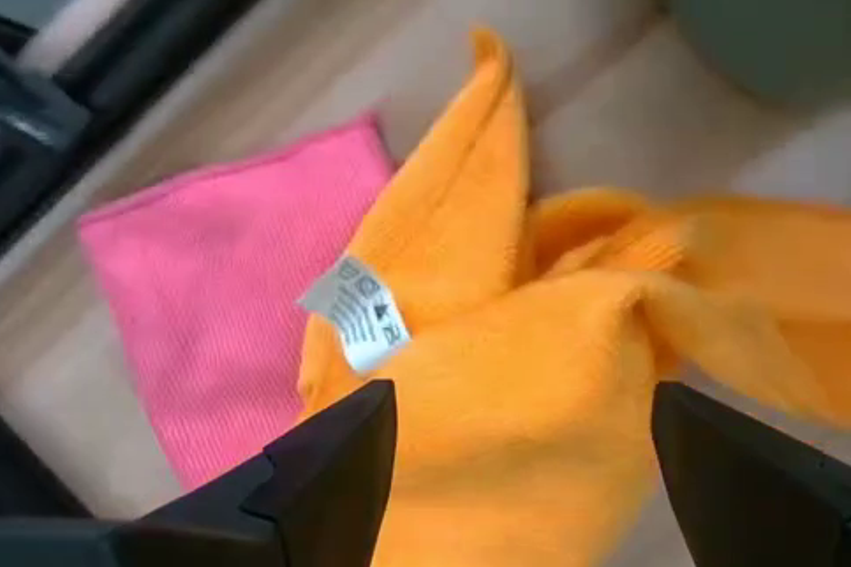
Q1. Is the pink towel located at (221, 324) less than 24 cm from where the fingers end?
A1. Yep.

